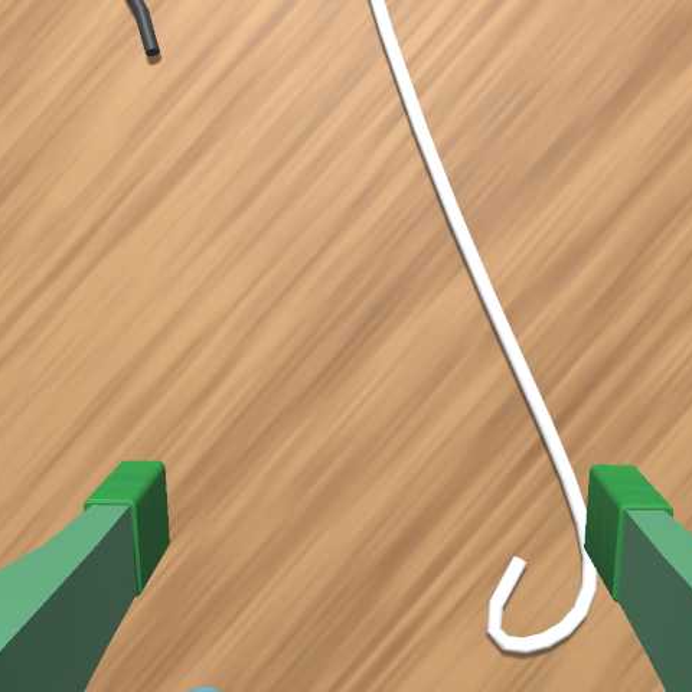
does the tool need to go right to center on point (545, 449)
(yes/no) yes
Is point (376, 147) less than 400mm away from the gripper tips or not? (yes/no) yes
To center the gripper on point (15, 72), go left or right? left
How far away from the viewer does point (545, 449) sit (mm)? 275mm
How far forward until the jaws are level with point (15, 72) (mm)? 167mm
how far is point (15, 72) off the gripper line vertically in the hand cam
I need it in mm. up by 107mm
